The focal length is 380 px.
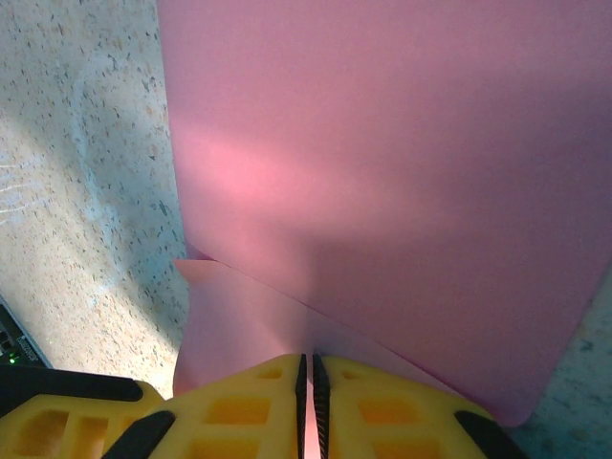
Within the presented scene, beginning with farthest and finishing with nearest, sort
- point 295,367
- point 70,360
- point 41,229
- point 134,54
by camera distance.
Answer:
point 70,360
point 41,229
point 134,54
point 295,367

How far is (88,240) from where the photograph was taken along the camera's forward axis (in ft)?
0.576

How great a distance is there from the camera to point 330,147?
70 millimetres

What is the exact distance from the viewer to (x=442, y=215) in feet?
0.199

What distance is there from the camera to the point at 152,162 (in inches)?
4.51

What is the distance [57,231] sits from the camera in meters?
0.203

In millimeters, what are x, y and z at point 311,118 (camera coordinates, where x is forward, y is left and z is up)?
(71, -1, 22)

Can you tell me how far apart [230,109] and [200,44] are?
0.054 ft

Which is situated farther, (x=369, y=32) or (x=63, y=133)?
(x=63, y=133)

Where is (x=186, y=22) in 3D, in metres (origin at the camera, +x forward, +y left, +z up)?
(0.085, 0.028, 0.048)

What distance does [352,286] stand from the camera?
0.254 feet

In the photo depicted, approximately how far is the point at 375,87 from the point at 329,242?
3.1 centimetres

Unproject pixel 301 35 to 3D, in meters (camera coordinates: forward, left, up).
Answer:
(0.067, 0.001, 0.036)

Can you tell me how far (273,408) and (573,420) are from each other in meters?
0.048

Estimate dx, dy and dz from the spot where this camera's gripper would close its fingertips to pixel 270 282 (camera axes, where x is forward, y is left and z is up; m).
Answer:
(0.002, 0.011, 0.022)

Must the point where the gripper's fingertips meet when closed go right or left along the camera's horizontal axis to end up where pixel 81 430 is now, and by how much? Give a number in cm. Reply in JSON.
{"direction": "left", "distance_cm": 6.0}

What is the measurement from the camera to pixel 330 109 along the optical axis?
0.223 feet

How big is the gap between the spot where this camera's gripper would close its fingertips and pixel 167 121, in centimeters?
7.7

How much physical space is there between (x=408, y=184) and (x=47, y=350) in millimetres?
402

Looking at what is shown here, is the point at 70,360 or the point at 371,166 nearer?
the point at 371,166

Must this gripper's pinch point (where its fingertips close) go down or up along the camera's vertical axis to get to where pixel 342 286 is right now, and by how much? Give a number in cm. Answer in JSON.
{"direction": "up", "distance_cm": 2.3}

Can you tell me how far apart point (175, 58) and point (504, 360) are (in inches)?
3.79

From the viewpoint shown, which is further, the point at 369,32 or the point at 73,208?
the point at 73,208

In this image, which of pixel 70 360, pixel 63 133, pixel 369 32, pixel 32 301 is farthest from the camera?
pixel 32 301

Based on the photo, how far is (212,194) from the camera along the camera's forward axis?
9.9 cm

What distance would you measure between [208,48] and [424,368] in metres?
0.082

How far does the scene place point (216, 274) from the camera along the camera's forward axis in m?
0.109
